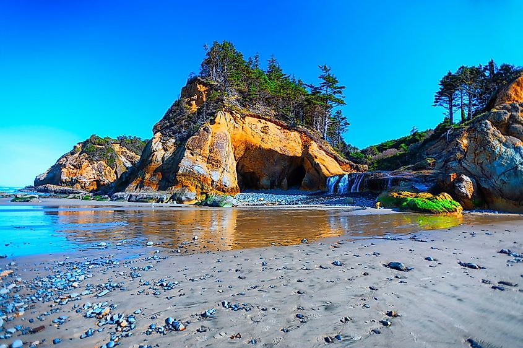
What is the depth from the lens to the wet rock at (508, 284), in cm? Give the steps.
Edges: (497, 281), (517, 285)
Real size across the view ~ 25.8 cm
Apparent size = sqrt((517 - 497)**2 + (285 - 281)**2) = 20 px
Focal length ~ 270 px
Depth = focal length * real size / apparent size = 270 * 25.8 / 20 = 348.3 cm
